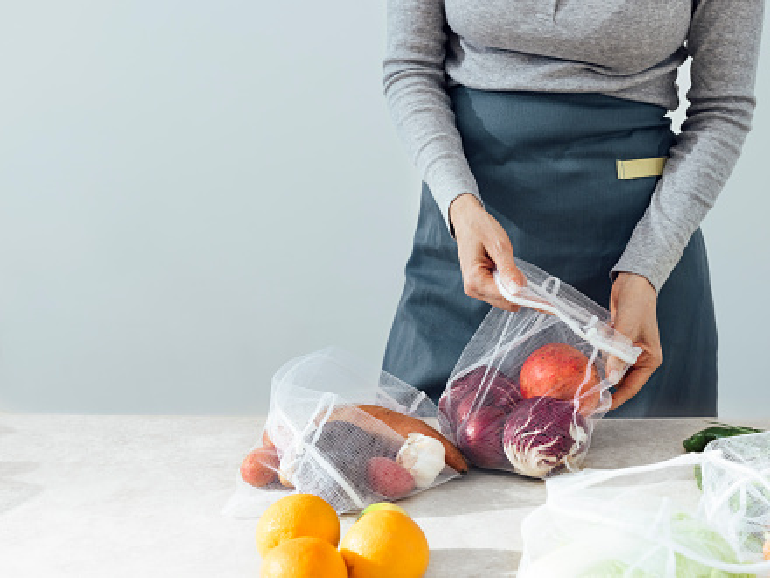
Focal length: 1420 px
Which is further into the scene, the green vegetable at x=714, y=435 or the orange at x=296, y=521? green vegetable
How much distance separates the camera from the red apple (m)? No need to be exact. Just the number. 1.4
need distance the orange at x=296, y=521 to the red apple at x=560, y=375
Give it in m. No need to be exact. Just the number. 0.3
